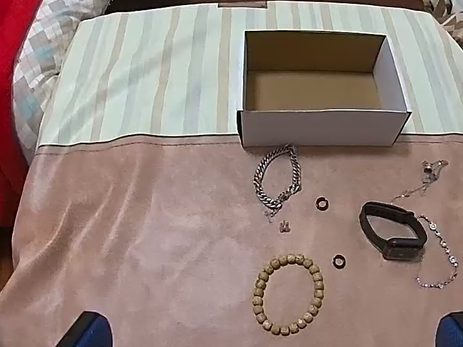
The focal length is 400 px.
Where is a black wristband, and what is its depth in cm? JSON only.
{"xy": [402, 249], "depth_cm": 37.0}
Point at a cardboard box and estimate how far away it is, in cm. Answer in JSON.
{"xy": [312, 86], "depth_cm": 47.0}
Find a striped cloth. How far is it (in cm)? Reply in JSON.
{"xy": [155, 71], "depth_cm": 47.4}
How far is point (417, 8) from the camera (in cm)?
118.3
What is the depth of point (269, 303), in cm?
36.8
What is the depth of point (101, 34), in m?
0.506
